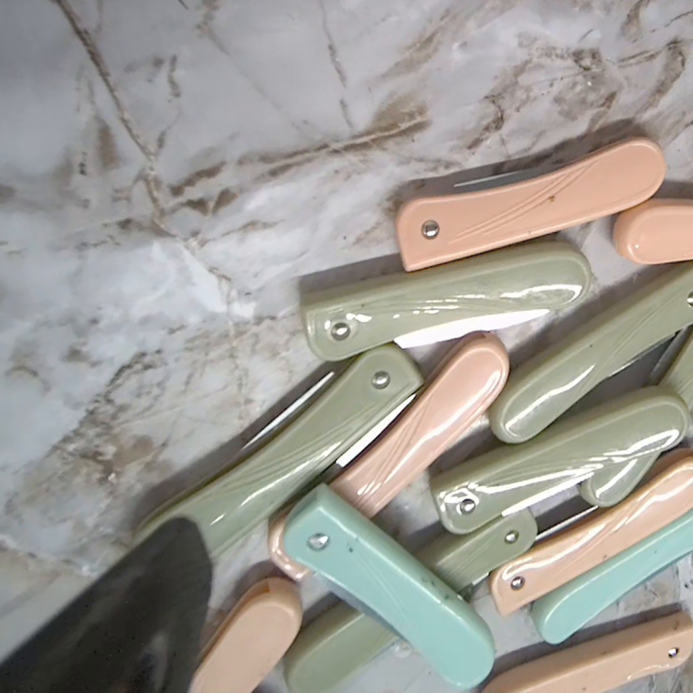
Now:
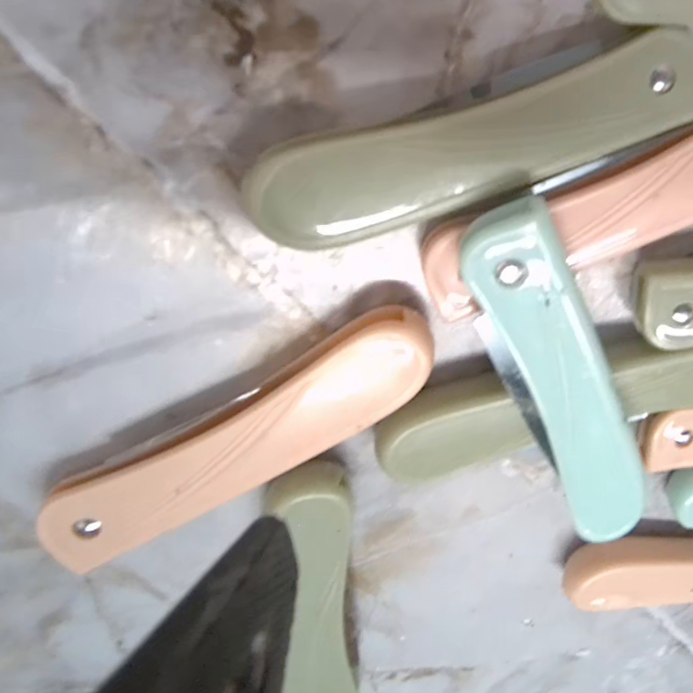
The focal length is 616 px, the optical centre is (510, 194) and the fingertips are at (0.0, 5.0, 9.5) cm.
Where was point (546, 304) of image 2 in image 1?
[350, 550]
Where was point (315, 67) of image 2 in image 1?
[157, 461]
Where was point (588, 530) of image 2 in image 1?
[460, 683]
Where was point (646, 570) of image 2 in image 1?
[534, 689]
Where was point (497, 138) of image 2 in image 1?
[290, 457]
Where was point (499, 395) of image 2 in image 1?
[354, 614]
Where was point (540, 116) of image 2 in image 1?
[312, 433]
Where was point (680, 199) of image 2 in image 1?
[431, 436]
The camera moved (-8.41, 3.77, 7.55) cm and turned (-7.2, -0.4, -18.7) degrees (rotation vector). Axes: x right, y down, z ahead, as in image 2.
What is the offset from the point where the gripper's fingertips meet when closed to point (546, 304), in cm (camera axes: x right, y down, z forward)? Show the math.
Same point in image 1: (350, 550)
Lens distortion: small
With the camera's turn undone = (350, 550) rotated by (7.2, 0.4, 18.7) degrees = (276, 390)
Parallax in x = 276 - 546 = -270 px
Pixels from centre = 276 - 510 = -234 px
Depth = (focal length × move right - pixels from centre × move ahead) / parallax = (616 × (-8.41) - (-234) × 7.55) / (-270) = (-5180.56 - (-1766.7)) / (-270) = -3413.86 / (-270) = 12.6 cm
Right of the camera ≈ 0.7 cm
Down from the camera ≈ 2.1 cm
From the fingertips = (right, down, depth) - fingertips = (0.7, 2.1, 12.6) - (0.0, 5.0, 9.5) = (0.7, -2.9, 3.1) cm
Between the fingers? no
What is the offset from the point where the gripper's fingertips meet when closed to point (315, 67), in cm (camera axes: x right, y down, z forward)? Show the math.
Same point in image 1: (157, 461)
Lens distortion: small
With the camera's turn undone = (157, 461) rotated by (7.2, 0.4, 18.7) degrees = (122, 254)
Parallax in x = 122 - 315 = -193 px
Pixels from centre = 122 - 510 = -388 px
Depth = (focal length × move right - pixels from centre × move ahead) / parallax = (616 × (-8.41) - (-388) × 7.55) / (-193) = (-5180.56 - (-2929.4)) / (-193) = -2251.16 / (-193) = 11.7 cm
Right of the camera = (x - centre x) × depth / focal length = (315 - 510) × 11.7 / 616 = -3.7 cm
Down from the camera = (y - centre y) × depth / focal length = (67 - 194) × 11.7 / 616 = -2.4 cm
From the fingertips = (right, down, depth) - fingertips = (-3.7, -2.4, 11.7) - (0.0, 5.0, 9.5) = (-3.7, -7.4, 2.2) cm
Between the fingers? no
